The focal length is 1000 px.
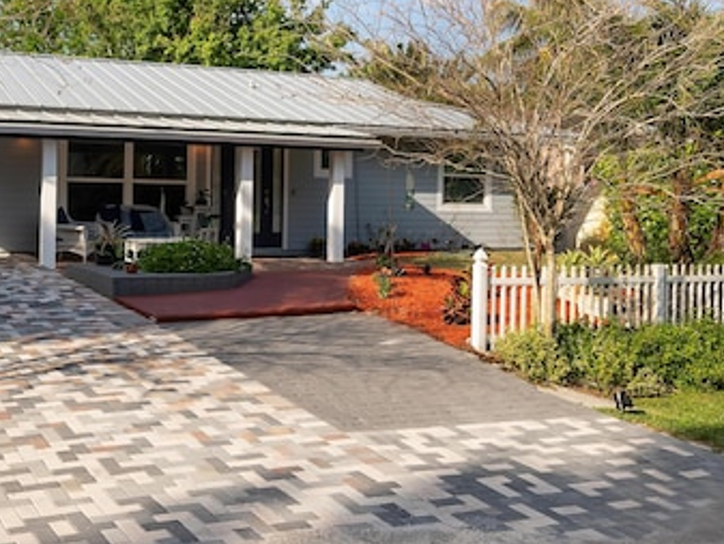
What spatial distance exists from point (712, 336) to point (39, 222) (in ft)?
34.4

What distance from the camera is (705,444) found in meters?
7.79

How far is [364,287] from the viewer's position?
13326mm

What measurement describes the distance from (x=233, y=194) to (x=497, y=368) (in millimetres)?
9814

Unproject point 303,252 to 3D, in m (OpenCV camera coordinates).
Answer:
(-1.14, -0.38, 19.65)

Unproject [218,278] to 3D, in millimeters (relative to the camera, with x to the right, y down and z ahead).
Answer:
(-1982, 92, 13711)

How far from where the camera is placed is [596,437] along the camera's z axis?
7806 mm

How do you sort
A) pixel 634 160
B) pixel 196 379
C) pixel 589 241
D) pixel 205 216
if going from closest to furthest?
pixel 196 379, pixel 634 160, pixel 205 216, pixel 589 241

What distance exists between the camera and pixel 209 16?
35250 mm

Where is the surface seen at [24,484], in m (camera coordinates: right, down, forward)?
(-1.94, 1.23, 5.69)

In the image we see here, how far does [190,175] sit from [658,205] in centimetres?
863

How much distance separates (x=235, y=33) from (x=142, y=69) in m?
17.1

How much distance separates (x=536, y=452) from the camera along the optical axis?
7.22 meters

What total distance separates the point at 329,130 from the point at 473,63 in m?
8.45

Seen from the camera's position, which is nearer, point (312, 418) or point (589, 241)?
point (312, 418)

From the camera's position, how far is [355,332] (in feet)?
37.9

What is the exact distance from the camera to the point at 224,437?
7.00 meters

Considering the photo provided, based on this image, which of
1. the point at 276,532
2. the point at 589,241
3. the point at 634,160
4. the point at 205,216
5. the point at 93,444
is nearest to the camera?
the point at 276,532

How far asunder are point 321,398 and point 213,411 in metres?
1.06

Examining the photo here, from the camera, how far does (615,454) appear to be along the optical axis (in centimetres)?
731

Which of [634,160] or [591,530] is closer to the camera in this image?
[591,530]

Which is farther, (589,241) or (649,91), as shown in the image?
(589,241)

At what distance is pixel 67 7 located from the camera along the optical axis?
9.27 metres
